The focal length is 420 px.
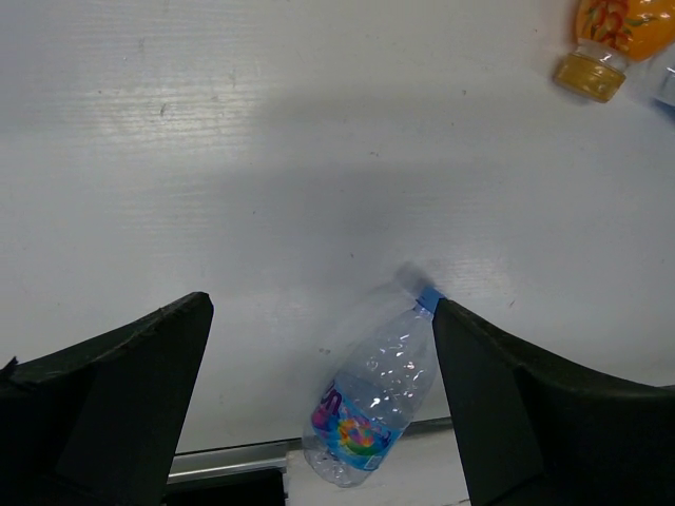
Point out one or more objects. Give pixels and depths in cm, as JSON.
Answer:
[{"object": "coloured label", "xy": [357, 428], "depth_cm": 29.0}]

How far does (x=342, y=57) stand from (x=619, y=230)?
10.61 inches

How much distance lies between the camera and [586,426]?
0.202ft

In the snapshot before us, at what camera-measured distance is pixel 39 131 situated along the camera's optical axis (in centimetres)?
25.3

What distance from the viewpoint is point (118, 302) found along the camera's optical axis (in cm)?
29.5

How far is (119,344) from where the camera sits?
9.2 cm

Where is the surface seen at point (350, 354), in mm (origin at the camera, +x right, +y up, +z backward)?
(11, -80, -339)

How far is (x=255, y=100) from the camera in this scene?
0.269 meters

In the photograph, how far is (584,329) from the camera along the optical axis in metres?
0.372

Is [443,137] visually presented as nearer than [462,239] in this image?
Yes

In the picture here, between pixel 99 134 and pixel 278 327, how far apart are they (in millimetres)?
180

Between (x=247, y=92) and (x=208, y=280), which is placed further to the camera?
(x=208, y=280)

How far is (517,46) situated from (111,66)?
0.267 meters

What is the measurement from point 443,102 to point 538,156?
3.47 inches

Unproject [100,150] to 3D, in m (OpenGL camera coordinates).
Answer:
(-0.151, 0.068, -0.263)

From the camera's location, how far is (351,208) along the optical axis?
0.991 feet

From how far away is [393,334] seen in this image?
1.077ft

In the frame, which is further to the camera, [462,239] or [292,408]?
[292,408]
